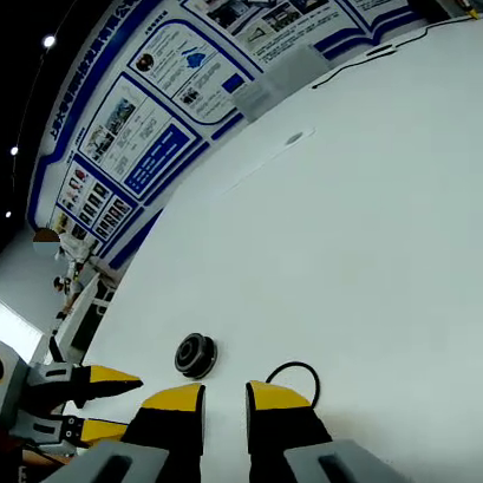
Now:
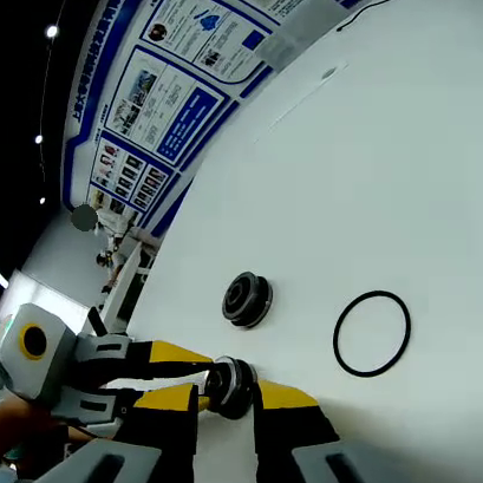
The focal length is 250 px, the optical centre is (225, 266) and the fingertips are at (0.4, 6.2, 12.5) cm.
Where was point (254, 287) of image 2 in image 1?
[202, 347]
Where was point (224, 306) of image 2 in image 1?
[177, 360]
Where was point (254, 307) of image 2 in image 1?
[201, 363]
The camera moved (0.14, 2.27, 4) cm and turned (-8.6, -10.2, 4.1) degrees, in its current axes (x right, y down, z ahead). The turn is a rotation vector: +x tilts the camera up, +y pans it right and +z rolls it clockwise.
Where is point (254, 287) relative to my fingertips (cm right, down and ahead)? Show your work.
Match in image 1: (202, 347)
Lens distortion: too large to triangulate
Depth by eye ≈ 18.3 cm
Right of the camera = (x − centre x) × depth / focal length = (254 − 225) × 18.3 / 250 = 2.1 cm
Down from the camera = (y − centre y) × depth / focal length = (287 − 266) × 18.3 / 250 = 1.5 cm
From the fingertips = (right, down, depth) − fingertips = (2.1, 1.5, 18.3) − (0.4, 6.2, 12.5) = (1.7, -4.7, 5.8) cm
Would closing now pinch that exact spot? no
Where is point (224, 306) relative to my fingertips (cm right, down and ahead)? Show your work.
Match in image 1: (177, 360)
Lens distortion: too large to triangulate
Depth by eye ≈ 20.5 cm
Right of the camera = (x − centre x) × depth / focal length = (224 − 225) × 20.5 / 250 = -0.1 cm
Down from the camera = (y − centre y) × depth / focal length = (306 − 266) × 20.5 / 250 = 3.3 cm
From the fingertips = (right, down, depth) − fingertips = (-0.1, 3.3, 20.5) − (0.4, 6.2, 12.5) = (-0.5, -2.9, 8.0) cm
Would closing now pinch that exact spot? no
